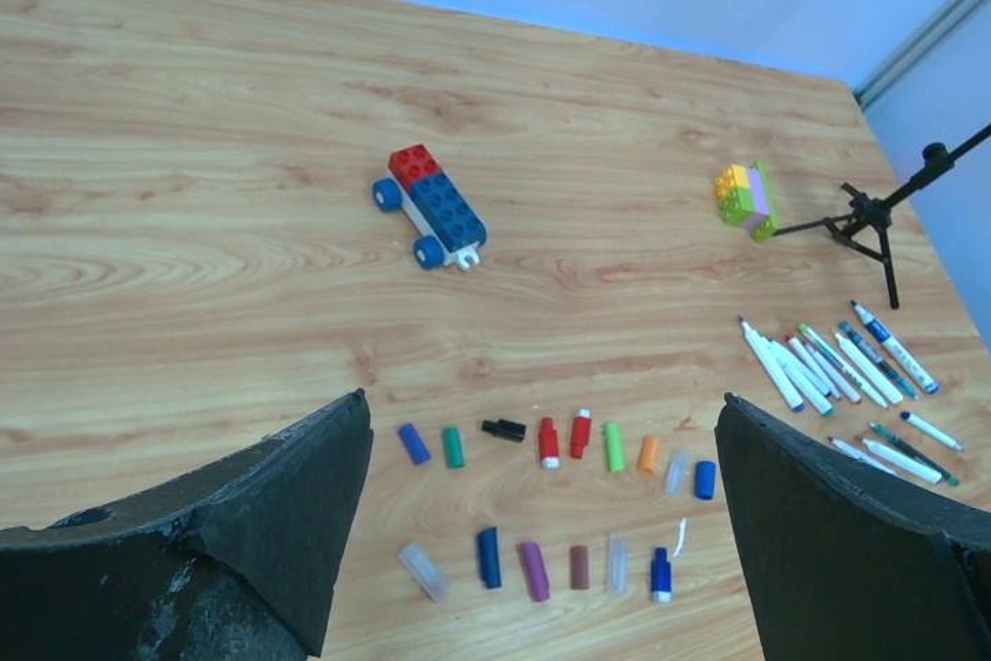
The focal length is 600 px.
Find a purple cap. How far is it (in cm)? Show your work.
Position in the image: (529, 550)
Endpoints: (528, 542), (543, 601)
Span in the image = √((543 - 528)² + (601 - 542)²) = 61 px
Physical span ≈ 4.2 cm
Distance = focal length · physical span / span in the image = 600 · 4.2 / 61 = 41.3 cm
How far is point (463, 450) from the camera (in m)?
0.454
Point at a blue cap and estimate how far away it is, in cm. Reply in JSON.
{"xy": [704, 471], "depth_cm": 51.5}
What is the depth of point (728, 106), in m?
0.781
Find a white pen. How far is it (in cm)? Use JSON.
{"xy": [877, 448], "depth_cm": 61.0}
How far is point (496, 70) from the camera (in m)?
0.646
